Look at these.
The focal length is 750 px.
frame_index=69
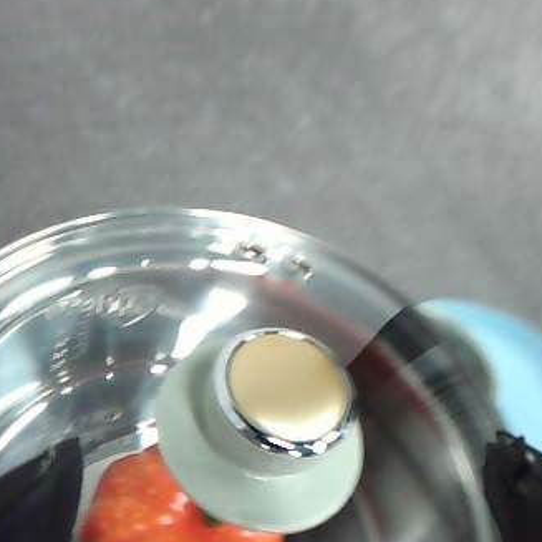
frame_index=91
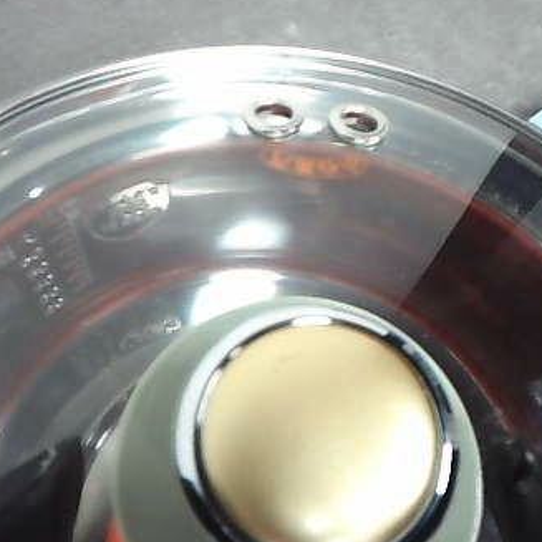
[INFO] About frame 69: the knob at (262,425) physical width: 4 cm
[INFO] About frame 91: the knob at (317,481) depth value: 11 cm
